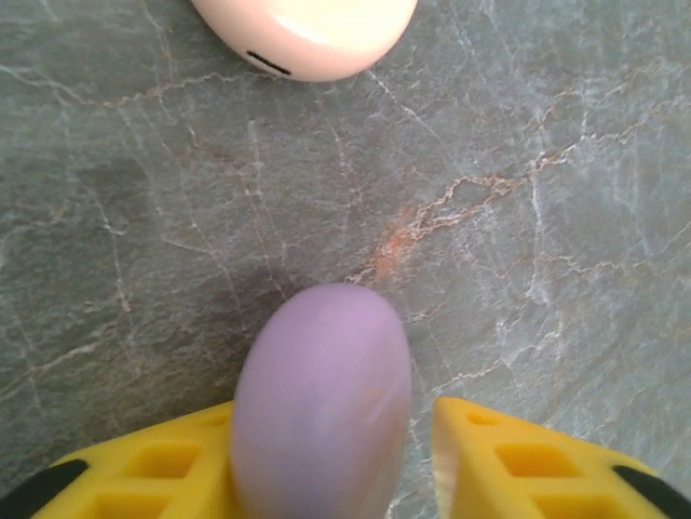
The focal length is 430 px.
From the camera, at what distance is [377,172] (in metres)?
0.10

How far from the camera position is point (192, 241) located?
8.3 cm

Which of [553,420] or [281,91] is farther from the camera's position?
[553,420]

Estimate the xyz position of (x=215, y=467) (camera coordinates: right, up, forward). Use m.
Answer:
(-0.019, -0.031, 0.063)

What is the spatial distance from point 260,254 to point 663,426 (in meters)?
0.24

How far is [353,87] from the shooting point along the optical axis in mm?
99

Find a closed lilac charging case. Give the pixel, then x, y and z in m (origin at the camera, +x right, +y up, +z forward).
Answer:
(322, 411), at (-0.003, -0.021, 0.060)

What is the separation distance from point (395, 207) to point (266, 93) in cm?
4.2

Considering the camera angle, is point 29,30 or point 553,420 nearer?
point 29,30

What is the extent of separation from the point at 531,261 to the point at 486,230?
2.6 cm

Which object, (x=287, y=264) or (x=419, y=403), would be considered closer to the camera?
(x=287, y=264)

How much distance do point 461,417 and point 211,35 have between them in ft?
0.28

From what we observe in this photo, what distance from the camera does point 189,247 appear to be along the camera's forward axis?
0.08m

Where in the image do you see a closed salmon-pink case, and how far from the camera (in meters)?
[308, 32], 0.073 meters

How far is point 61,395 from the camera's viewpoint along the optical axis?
0.240 ft

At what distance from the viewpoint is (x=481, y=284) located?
13.0cm

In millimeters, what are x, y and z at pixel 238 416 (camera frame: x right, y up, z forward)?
(-15, -23, 64)

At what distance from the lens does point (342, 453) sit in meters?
0.06

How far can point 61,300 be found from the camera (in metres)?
0.07
